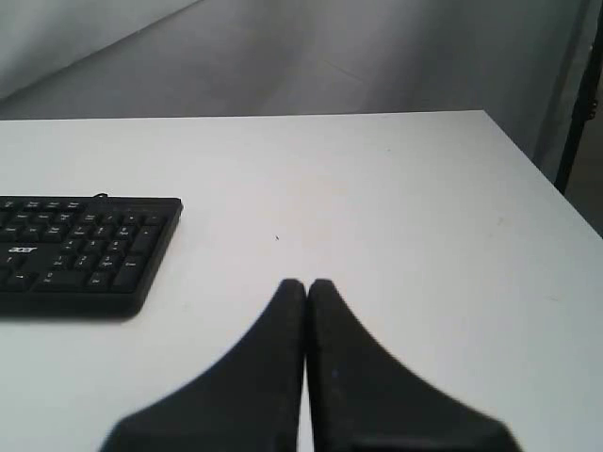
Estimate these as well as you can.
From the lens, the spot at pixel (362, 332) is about eighty-eight millimetres away.
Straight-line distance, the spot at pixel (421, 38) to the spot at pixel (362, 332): eight hundred seventy-eight millimetres.
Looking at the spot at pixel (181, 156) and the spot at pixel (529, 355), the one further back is the spot at pixel (181, 156).
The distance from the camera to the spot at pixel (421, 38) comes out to eight hundred sixty-nine millimetres.
